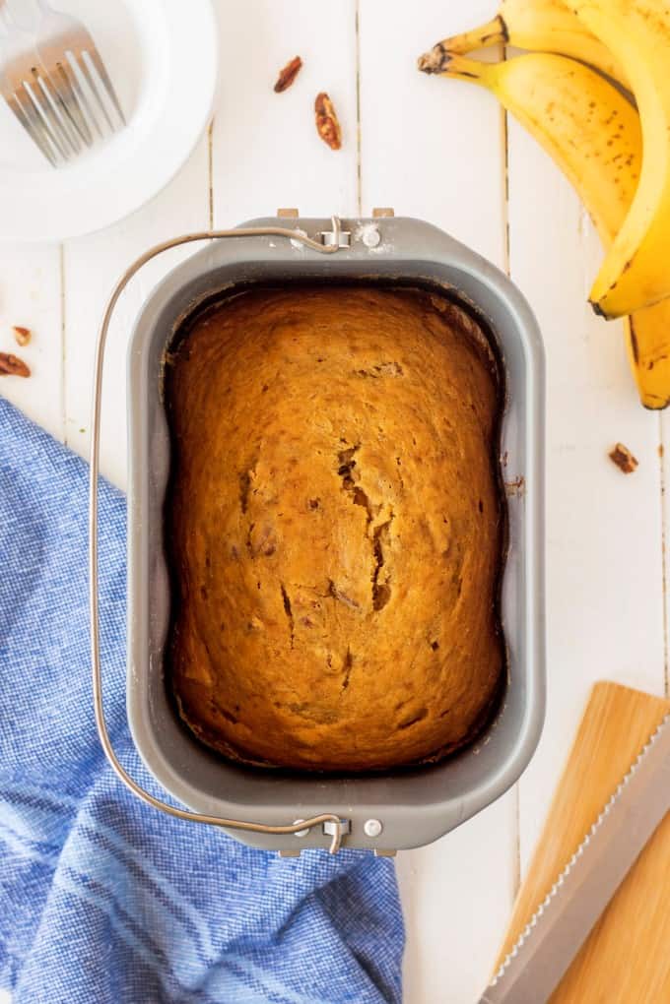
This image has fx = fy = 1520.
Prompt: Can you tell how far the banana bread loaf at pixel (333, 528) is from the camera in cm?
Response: about 54.7 cm

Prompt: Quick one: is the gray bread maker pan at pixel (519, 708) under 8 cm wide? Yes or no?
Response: no

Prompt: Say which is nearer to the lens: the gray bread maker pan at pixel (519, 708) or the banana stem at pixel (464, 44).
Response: the gray bread maker pan

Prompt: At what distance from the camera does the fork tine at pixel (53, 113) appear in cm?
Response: about 60.7 cm

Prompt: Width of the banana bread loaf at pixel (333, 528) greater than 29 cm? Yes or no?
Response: no

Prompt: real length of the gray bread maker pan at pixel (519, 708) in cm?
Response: about 21.0 cm

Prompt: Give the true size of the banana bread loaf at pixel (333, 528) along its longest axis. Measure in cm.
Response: about 17.2 cm

